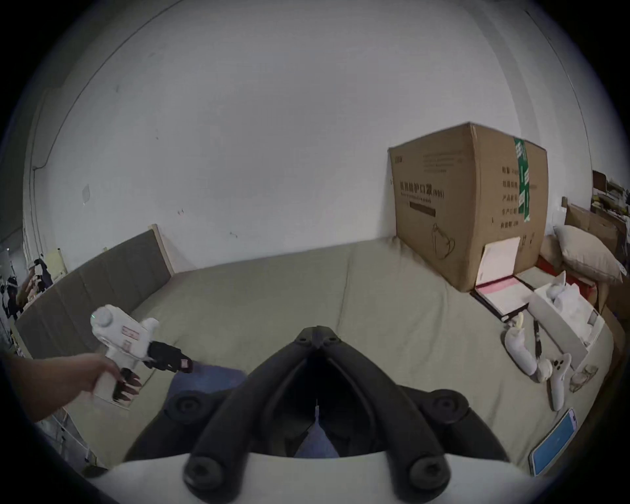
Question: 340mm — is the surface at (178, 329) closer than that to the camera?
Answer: No.

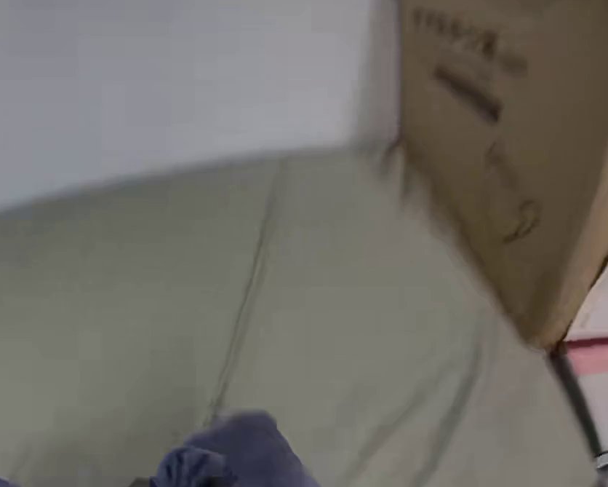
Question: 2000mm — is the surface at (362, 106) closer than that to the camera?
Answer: Yes.

